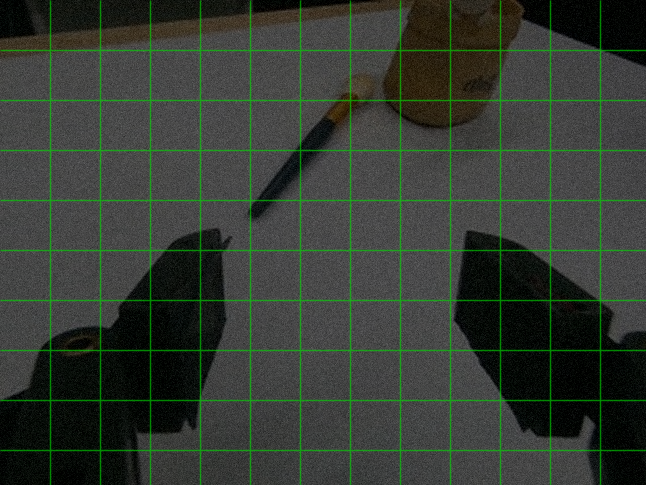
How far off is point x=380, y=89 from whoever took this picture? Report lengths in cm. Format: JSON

{"value_cm": 36.9}

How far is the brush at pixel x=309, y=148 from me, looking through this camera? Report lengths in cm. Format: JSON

{"value_cm": 27.1}

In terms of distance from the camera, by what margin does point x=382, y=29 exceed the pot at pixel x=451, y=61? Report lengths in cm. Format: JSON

{"value_cm": 19.2}

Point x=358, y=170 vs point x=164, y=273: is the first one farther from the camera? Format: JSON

{"value": true}

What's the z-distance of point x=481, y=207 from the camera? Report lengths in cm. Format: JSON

{"value_cm": 26.7}

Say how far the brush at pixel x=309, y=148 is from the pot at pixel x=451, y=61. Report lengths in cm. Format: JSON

{"value_cm": 11.7}

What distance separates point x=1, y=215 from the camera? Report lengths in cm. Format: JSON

{"value_cm": 20.5}

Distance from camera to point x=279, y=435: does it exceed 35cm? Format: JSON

{"value": false}

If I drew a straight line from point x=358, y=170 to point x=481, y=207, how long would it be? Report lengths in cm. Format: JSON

{"value_cm": 7.7}

